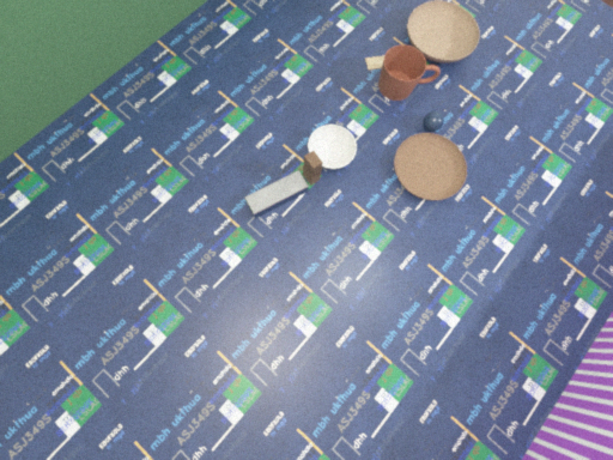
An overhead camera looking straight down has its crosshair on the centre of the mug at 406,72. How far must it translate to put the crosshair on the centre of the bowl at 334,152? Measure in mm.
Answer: 232
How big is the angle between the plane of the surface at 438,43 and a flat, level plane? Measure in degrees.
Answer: 0
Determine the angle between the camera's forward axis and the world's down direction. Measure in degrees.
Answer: 16
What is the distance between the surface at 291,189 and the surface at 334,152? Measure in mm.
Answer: 137
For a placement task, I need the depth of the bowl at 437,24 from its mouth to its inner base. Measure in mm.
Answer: 39
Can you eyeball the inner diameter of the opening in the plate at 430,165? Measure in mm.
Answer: 151
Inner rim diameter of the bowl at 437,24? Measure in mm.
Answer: 163
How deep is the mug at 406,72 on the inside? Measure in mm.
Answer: 70
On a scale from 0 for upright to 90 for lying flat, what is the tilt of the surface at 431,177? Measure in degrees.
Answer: 90
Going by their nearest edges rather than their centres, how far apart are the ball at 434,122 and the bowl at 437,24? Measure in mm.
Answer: 127
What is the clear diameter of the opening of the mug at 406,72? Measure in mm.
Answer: 87
